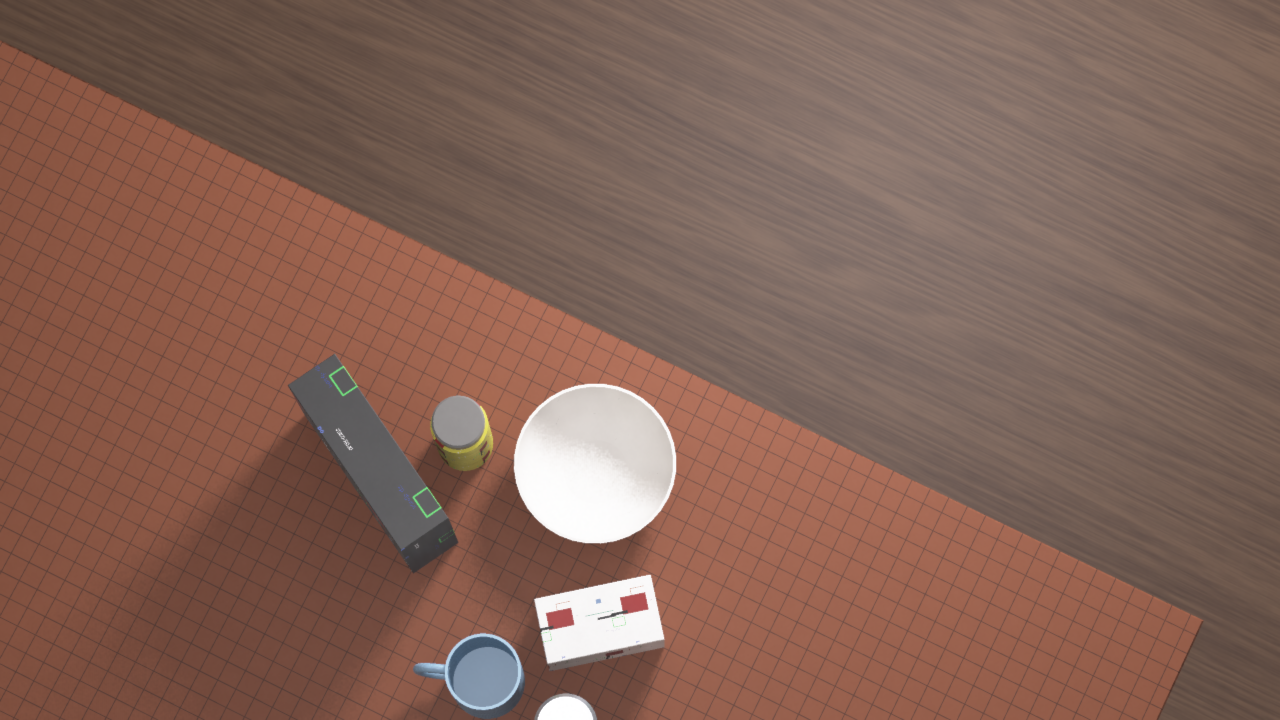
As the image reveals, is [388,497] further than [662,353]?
No

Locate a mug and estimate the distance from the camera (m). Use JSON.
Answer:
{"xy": [481, 675], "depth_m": 3.409}

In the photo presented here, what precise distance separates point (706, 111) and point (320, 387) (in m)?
1.152

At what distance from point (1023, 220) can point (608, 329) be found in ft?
1.894

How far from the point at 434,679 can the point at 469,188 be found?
3.470ft

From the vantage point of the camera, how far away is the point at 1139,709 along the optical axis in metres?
3.400

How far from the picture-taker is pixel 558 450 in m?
3.458

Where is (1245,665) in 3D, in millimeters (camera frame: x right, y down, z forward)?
(790, 398, 4158)

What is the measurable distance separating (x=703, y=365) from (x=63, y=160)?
1040mm

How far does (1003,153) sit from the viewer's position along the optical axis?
4306 mm

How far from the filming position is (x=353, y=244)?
11.531 ft

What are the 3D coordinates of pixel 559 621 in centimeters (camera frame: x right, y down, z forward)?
(-8.5, 27.5, 335.6)

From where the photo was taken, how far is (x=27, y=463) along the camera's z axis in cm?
346.6

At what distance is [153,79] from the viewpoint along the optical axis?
14.230 feet

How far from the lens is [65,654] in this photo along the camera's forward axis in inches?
134.71

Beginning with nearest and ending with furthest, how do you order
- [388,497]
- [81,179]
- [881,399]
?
[388,497]
[81,179]
[881,399]

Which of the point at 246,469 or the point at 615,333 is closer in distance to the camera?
the point at 246,469

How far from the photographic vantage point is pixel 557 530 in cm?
339.4
